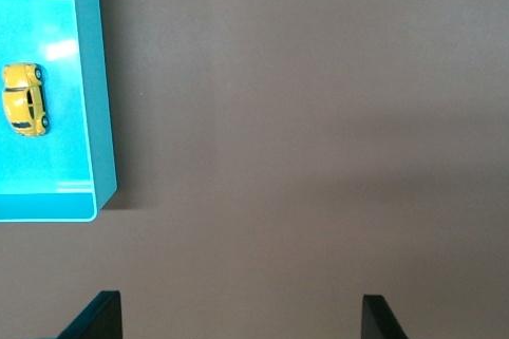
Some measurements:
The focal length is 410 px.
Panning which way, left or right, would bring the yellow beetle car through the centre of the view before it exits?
left
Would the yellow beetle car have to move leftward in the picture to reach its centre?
no
